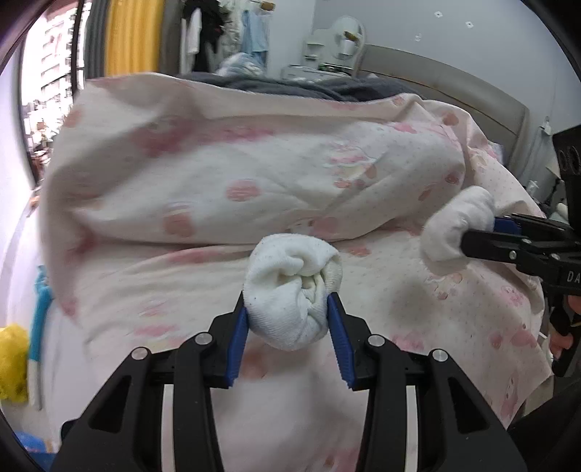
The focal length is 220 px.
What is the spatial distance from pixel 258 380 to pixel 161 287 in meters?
0.105

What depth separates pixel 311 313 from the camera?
0.357ft

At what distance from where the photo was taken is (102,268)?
0.551ft

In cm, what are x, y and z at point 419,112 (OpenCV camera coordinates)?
(19.3, -19.1, 24.9)

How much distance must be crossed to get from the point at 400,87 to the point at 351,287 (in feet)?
1.169

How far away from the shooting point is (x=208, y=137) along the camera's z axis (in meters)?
0.206

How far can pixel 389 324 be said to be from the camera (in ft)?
0.536

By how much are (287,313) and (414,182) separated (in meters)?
0.210

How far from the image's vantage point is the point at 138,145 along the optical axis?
16.8 cm

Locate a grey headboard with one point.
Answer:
(472, 94)

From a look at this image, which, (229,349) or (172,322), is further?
(172,322)

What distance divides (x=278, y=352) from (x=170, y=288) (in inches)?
3.86

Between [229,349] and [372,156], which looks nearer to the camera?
[229,349]

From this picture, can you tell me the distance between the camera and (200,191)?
181 mm

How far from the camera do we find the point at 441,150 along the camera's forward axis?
0.702ft

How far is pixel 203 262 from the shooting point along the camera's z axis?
0.607 feet

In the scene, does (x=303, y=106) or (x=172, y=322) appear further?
(x=303, y=106)

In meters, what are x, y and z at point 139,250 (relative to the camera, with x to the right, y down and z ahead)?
(-0.147, 0.010, 0.184)
